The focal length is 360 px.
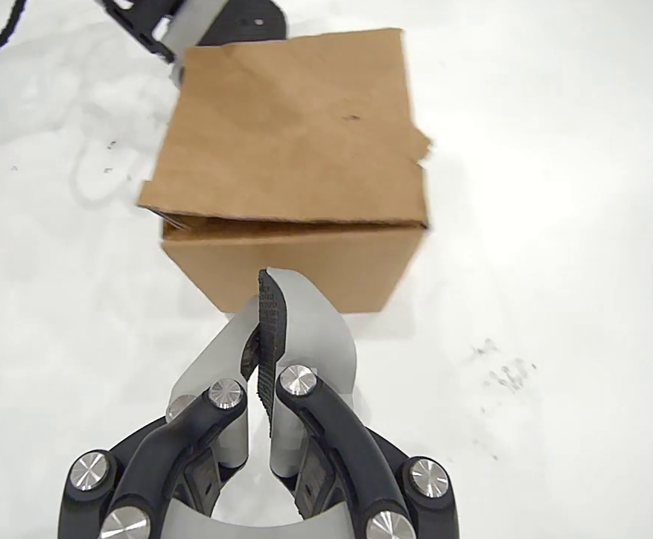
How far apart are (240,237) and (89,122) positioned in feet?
0.675

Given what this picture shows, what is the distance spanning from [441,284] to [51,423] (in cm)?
20.7

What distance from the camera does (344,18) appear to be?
0.262 m

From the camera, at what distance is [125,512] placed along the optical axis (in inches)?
2.08

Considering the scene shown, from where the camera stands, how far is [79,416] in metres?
0.158

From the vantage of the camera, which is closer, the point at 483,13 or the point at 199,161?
the point at 199,161

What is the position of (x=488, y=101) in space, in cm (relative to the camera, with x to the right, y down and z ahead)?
(9.3, -9.8, 22.8)

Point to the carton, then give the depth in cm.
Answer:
(295, 147), 11.7 cm

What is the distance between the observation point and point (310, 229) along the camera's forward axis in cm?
11.5

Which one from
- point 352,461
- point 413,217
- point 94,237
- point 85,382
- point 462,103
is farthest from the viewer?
point 462,103

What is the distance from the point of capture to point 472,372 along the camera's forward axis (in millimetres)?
167

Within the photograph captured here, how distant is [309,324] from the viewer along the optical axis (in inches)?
3.79

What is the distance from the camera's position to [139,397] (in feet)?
0.531

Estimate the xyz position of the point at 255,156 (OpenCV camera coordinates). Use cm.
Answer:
(-2.5, -3.6, 11.6)

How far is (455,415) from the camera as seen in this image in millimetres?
160

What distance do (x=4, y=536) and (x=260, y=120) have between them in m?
0.219

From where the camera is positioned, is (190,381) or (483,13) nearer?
(190,381)

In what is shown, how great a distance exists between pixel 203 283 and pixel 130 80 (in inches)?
7.96
